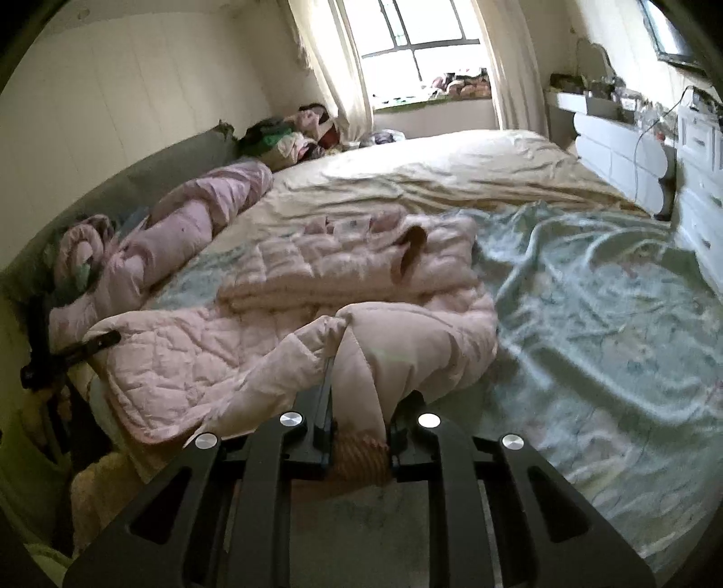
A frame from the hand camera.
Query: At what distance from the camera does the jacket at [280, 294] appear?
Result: ~18.3 in
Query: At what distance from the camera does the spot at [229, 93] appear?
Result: ~78.7 in
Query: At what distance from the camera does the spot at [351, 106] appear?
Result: ~86.6 in
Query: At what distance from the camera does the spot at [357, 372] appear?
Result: ~3.5 in
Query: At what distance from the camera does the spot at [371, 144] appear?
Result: ~88.1 in
